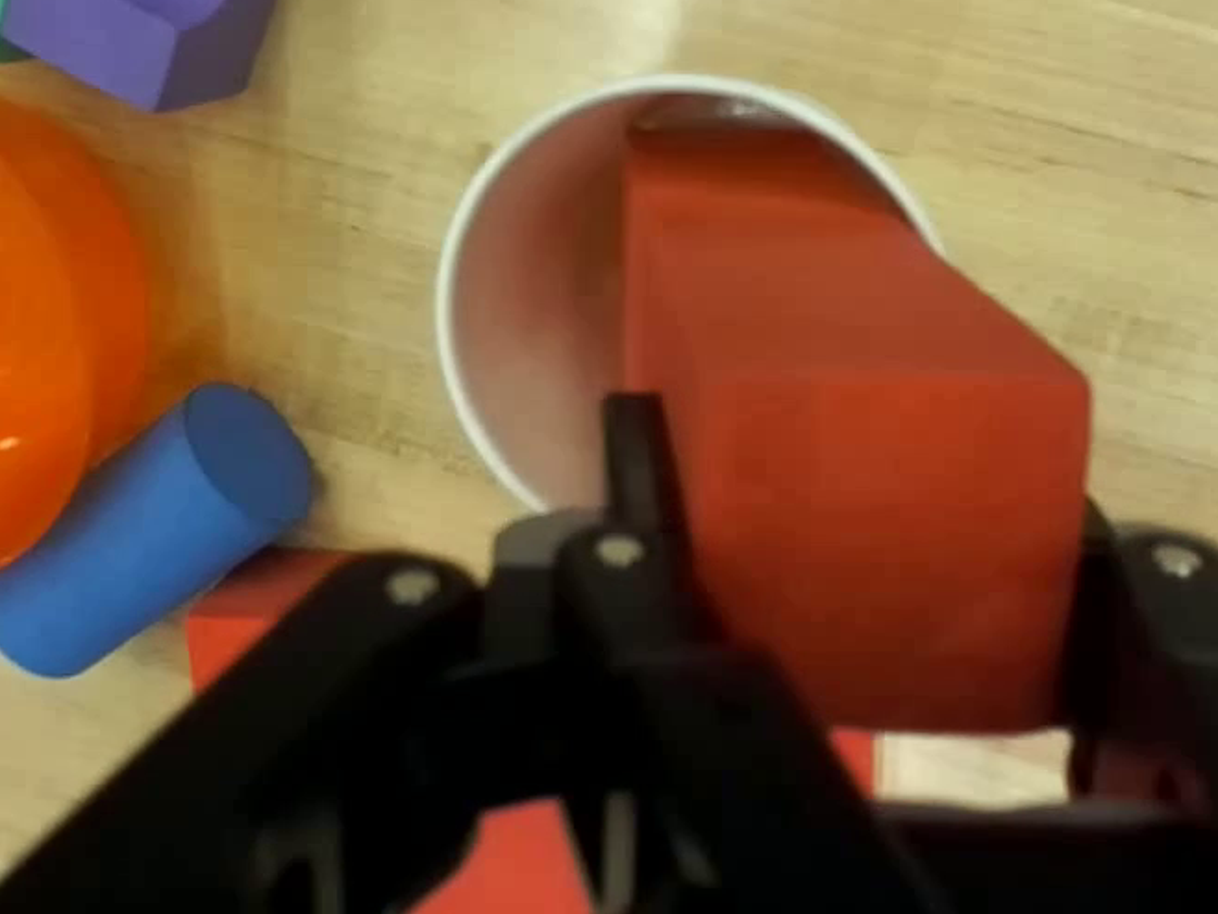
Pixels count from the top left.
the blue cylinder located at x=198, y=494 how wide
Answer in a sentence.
The estimated width of the blue cylinder located at x=198, y=494 is 3.6 centimetres.

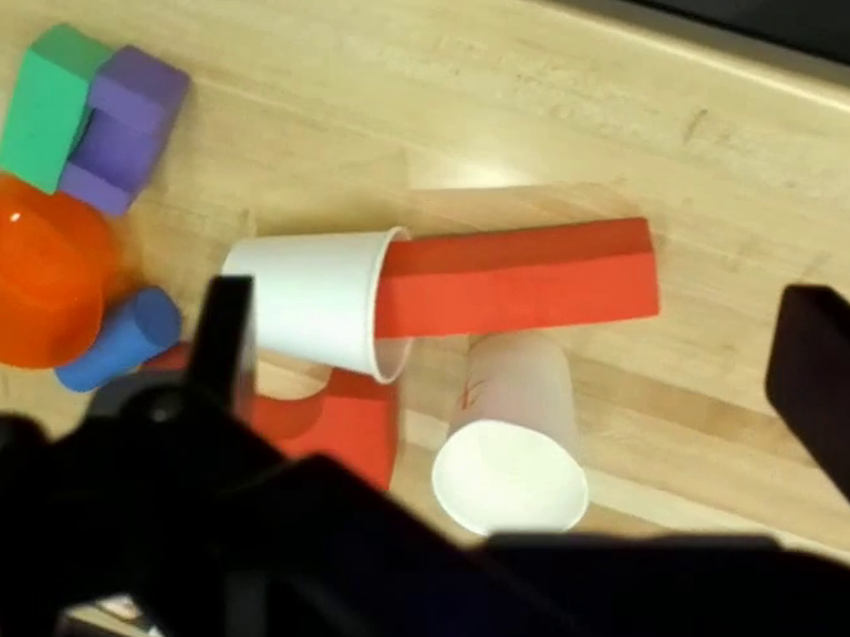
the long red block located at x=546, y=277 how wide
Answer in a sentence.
The estimated width of the long red block located at x=546, y=277 is 5.0 centimetres.

